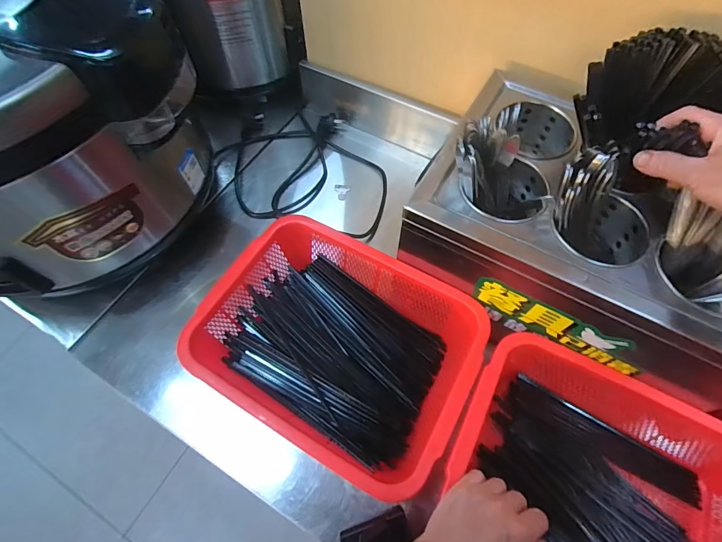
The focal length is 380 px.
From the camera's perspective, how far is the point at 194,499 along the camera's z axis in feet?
3.996

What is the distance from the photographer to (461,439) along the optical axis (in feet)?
1.374

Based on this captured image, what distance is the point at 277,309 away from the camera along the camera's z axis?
21.08 inches

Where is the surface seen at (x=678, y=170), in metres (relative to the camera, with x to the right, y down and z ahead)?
(0.285, -0.090, 0.339)

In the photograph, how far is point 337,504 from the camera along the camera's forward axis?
47.9cm

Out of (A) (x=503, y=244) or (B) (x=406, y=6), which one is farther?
(B) (x=406, y=6)

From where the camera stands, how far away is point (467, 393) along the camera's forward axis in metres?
0.441

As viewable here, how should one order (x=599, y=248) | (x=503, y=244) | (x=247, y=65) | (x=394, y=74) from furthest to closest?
(x=247, y=65) > (x=394, y=74) > (x=599, y=248) > (x=503, y=244)

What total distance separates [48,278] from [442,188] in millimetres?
561

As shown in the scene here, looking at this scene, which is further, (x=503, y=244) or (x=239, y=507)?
(x=239, y=507)

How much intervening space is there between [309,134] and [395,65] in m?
0.216

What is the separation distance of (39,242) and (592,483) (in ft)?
2.450

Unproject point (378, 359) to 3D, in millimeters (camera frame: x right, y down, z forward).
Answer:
(25, 124, 531)

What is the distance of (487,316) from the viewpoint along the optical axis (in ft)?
1.595

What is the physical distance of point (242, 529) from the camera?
1196mm

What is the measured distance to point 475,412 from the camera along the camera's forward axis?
0.433 meters

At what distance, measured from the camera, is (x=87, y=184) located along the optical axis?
561mm

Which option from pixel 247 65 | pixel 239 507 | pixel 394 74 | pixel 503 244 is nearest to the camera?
pixel 503 244

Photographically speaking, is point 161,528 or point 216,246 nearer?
point 216,246

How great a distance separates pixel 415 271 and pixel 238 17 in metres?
0.589

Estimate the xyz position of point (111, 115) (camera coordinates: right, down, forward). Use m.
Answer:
(-0.286, -0.178, 0.432)

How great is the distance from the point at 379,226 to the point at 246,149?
31.8 cm

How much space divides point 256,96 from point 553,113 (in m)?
0.628
